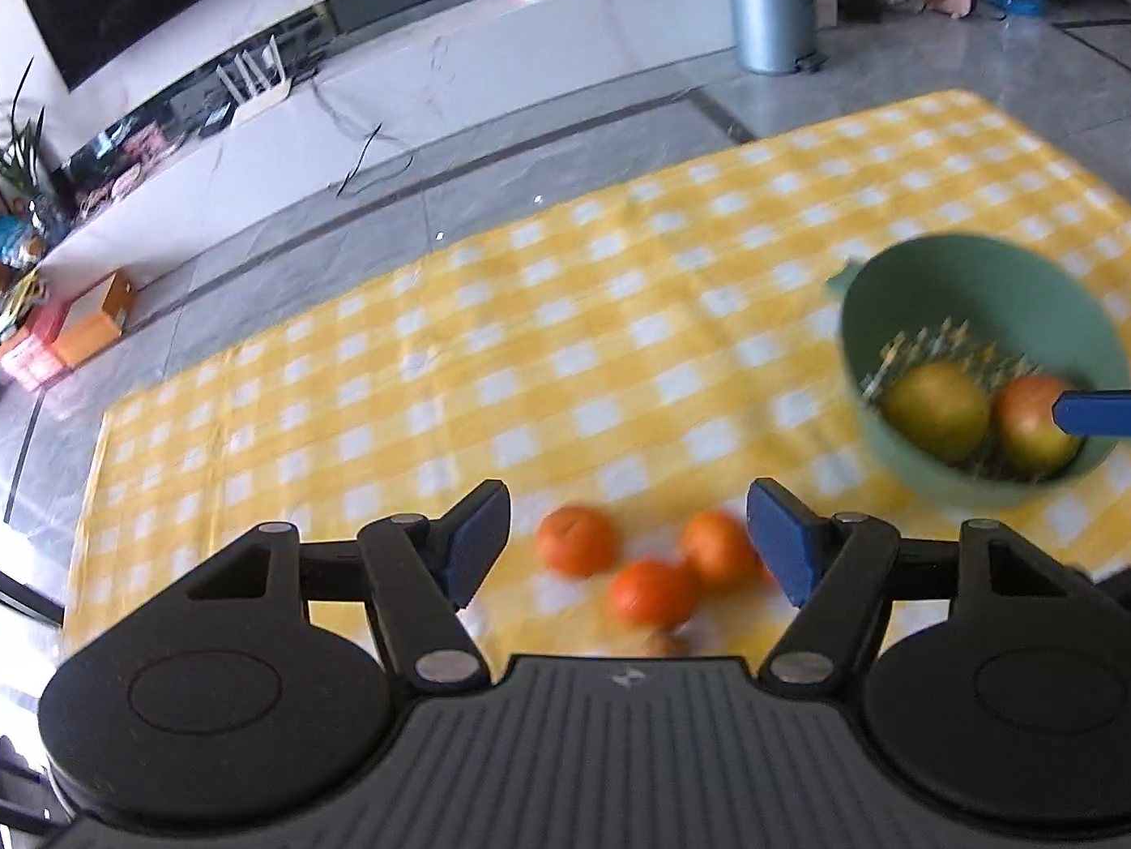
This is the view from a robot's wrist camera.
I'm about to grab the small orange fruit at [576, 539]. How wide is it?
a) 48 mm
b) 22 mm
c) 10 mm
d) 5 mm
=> a)
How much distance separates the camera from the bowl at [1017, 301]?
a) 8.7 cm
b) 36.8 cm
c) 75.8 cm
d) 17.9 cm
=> b)
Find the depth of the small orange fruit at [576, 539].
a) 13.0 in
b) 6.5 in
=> a)
